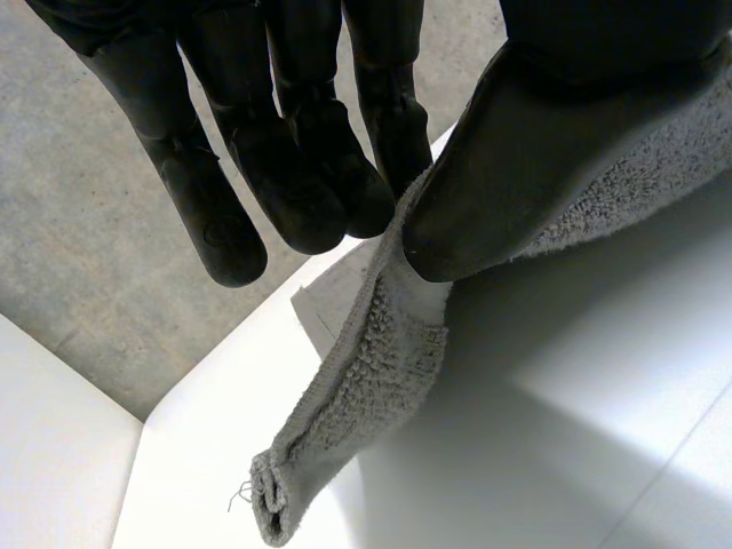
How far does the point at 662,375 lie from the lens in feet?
0.578

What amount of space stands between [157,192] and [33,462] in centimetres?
32.4

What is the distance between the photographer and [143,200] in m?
0.560

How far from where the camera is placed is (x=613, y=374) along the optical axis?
0.190 m

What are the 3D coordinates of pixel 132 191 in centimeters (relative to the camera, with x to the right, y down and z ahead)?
(-29.2, -10.8, 55.4)

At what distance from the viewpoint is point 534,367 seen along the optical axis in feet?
0.716

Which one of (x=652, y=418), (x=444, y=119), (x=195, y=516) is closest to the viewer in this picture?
(x=652, y=418)

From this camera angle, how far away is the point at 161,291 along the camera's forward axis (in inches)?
22.92

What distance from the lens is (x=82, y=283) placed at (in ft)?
1.804

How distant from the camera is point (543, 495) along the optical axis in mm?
171

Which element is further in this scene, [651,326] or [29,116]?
[29,116]

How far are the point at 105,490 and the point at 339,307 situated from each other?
276mm

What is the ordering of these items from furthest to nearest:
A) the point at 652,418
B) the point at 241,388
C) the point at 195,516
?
the point at 241,388
the point at 195,516
the point at 652,418

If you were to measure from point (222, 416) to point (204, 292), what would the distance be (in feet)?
0.711

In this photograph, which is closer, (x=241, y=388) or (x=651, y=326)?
(x=651, y=326)

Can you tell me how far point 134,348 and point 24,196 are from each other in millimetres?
219

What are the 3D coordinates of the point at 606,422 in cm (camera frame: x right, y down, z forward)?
(9.5, 5.7, 17.6)

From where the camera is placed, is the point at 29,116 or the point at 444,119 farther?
the point at 444,119

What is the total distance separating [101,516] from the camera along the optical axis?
381 millimetres

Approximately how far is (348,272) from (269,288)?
21.1 centimetres

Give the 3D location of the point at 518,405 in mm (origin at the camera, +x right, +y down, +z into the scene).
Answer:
(71, 59, 208)

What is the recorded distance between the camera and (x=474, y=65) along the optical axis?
69.1 centimetres

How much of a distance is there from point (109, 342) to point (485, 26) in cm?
70.6
